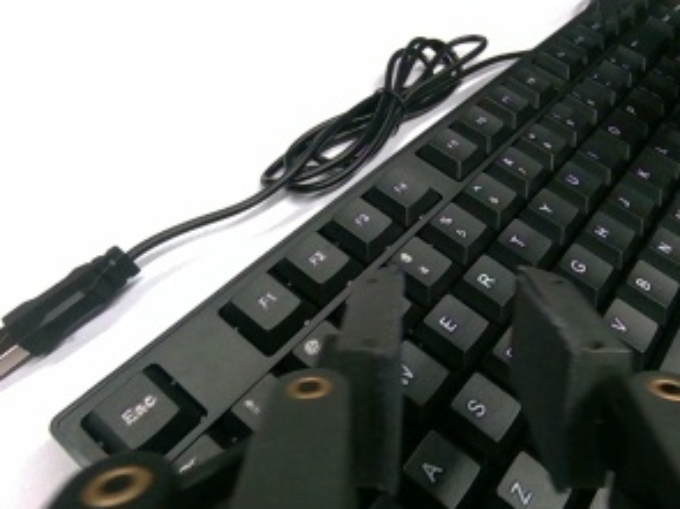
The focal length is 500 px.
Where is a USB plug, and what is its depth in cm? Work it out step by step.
Pixel: (49, 316)
Edge pixels: (37, 297), (66, 336)
Size in pixels = √((66 − 37)² + (336 − 297)²) = 49 px
Physical size ≈ 1.3 cm
Depth = focal length × physical size / size in pixels = 500 × 1.3 / 49 = 13.3 cm
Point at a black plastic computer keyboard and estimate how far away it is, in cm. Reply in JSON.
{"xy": [621, 176], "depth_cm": 18.7}
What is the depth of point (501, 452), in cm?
11.8
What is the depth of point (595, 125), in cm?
20.0
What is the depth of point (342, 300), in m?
0.14
